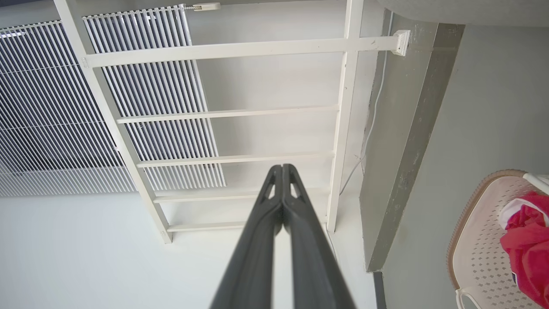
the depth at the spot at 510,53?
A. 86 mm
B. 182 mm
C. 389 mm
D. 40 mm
C
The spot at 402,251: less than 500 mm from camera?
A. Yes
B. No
B
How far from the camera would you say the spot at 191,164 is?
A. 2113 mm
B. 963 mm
B
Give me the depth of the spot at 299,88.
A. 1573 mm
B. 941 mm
B
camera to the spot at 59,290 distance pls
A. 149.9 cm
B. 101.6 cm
B
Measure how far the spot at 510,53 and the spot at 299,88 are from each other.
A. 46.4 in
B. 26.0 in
B
